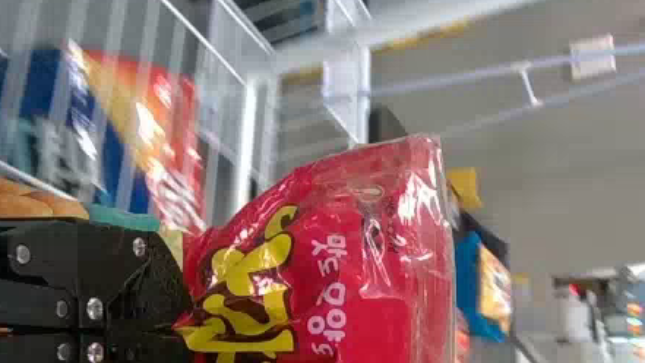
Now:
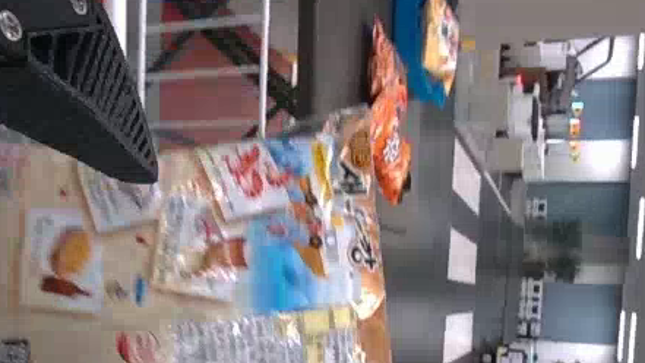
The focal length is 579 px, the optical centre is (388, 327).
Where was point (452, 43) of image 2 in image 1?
[505, 290]
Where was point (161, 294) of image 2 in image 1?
out of view
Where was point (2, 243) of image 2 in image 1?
out of view
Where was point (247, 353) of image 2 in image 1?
out of view
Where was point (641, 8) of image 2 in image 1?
out of view
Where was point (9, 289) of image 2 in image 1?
out of view
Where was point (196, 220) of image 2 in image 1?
out of view
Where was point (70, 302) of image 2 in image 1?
out of view
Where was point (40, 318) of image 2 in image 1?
out of view
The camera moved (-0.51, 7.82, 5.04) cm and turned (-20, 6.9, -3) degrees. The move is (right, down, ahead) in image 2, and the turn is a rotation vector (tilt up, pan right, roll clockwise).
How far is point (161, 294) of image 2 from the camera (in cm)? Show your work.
Same point in image 1: out of view, so can't triangulate
Depth by eye ≈ 23.3 cm
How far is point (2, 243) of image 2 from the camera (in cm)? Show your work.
Same point in image 1: out of view, so can't triangulate
Depth by eye ≈ 22.6 cm
